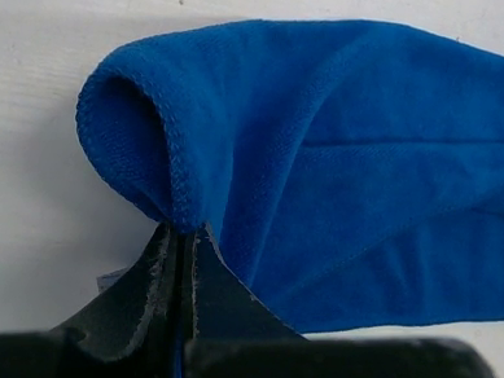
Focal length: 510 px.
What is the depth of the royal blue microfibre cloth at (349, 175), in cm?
23.3
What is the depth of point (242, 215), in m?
0.196
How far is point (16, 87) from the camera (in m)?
0.184
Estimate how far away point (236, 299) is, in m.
0.087
